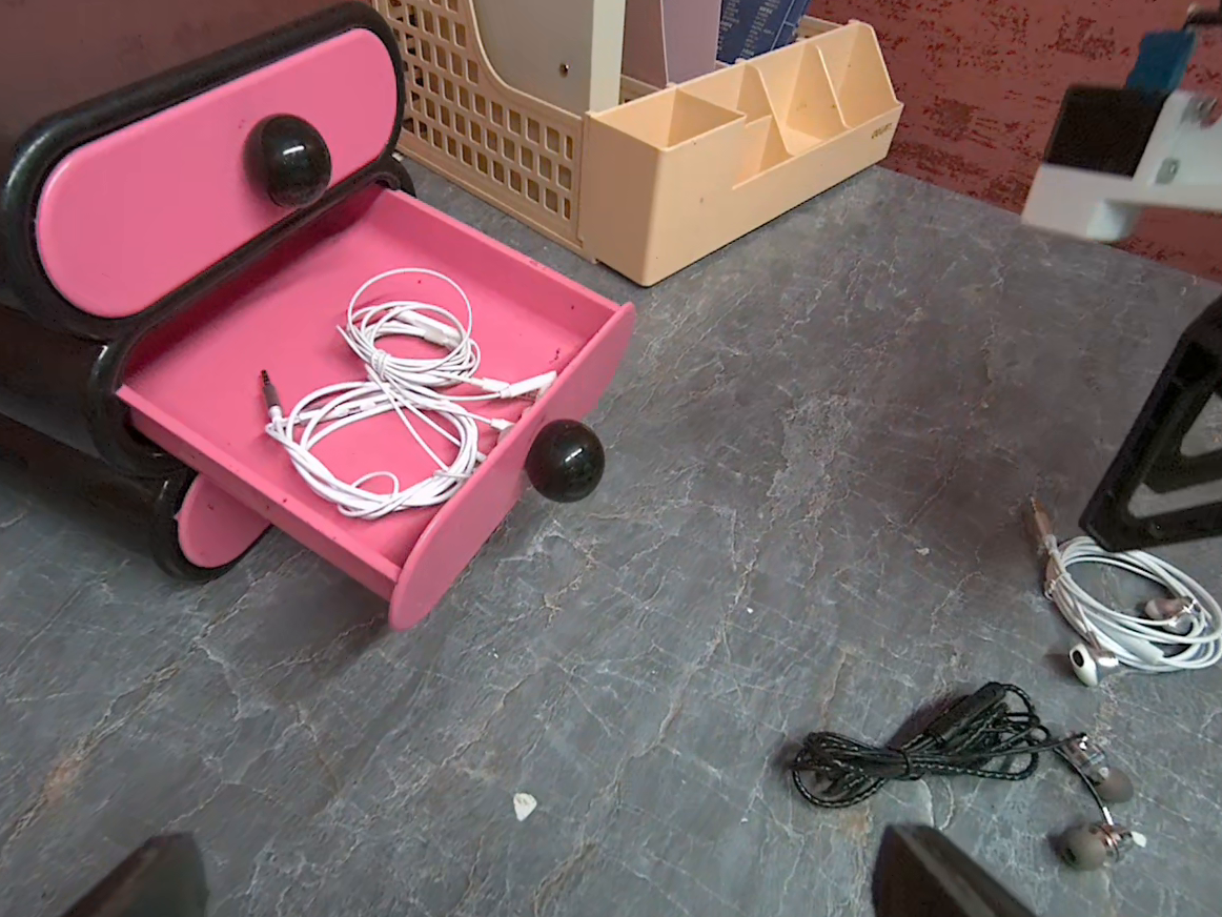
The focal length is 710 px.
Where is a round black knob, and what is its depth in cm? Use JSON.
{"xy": [285, 145], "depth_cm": 25.2}
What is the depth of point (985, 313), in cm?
47.8
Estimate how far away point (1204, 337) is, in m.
0.209
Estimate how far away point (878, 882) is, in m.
0.096
